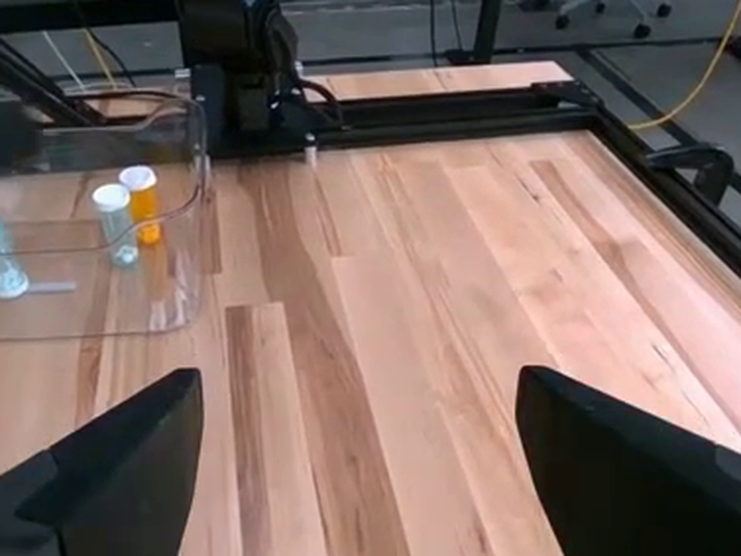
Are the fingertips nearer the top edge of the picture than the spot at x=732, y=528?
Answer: Yes
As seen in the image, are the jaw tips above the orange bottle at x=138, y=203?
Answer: No
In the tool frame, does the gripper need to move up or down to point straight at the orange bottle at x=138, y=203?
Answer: Down
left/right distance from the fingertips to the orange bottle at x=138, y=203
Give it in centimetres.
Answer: Left: 14.7 centimetres
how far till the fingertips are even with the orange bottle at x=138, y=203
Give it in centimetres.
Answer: 40.2 centimetres
